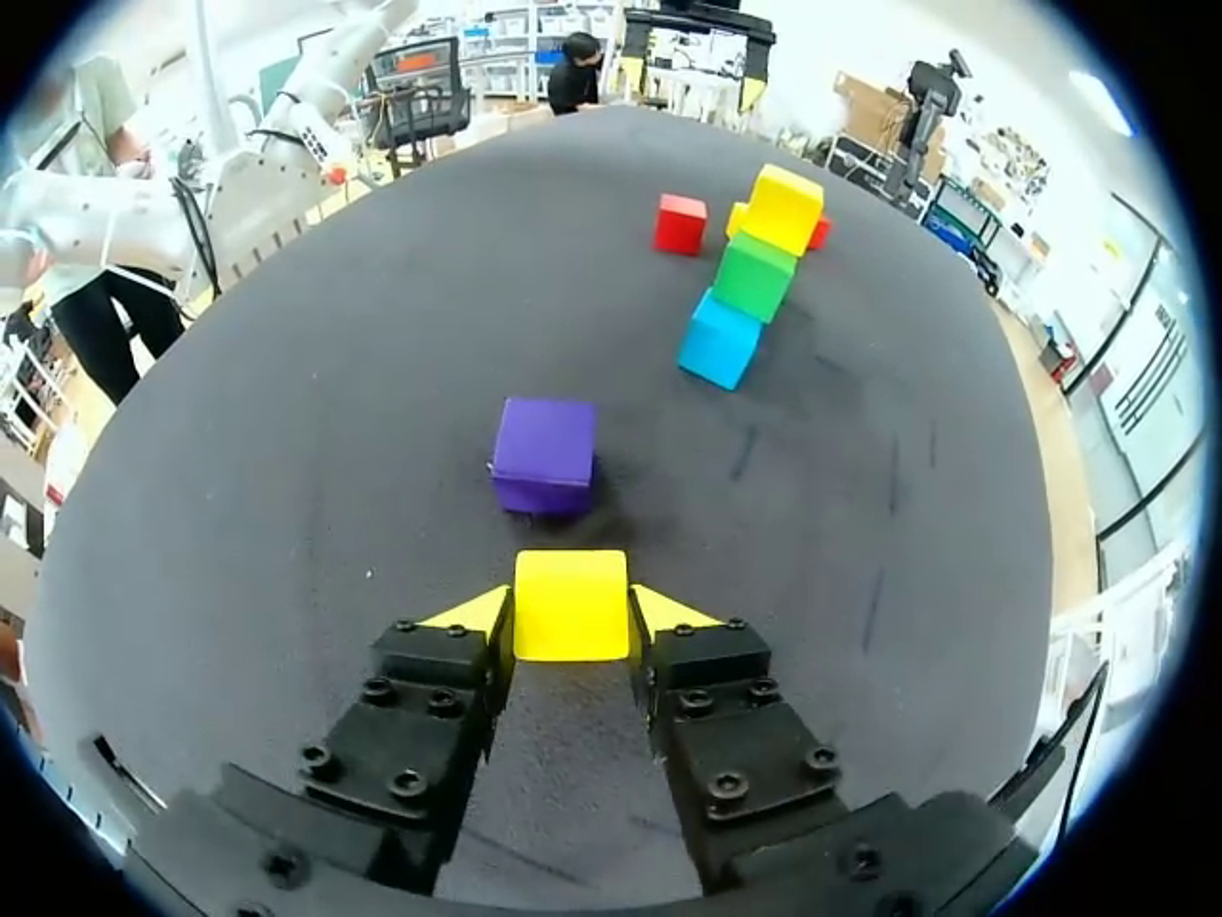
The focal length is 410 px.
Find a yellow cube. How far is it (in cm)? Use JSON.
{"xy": [569, 593], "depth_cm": 10.0}
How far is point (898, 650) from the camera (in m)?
0.112
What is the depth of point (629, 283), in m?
0.215
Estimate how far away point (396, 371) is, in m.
0.175
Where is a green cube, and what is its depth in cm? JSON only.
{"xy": [757, 272], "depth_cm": 14.4}
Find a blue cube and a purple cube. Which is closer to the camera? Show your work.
Blue cube: at (722, 335), depth ≈ 16.2 cm
Purple cube: at (545, 440), depth ≈ 12.4 cm
Compare the depths: 12.4 < 16.2
Closer: purple cube
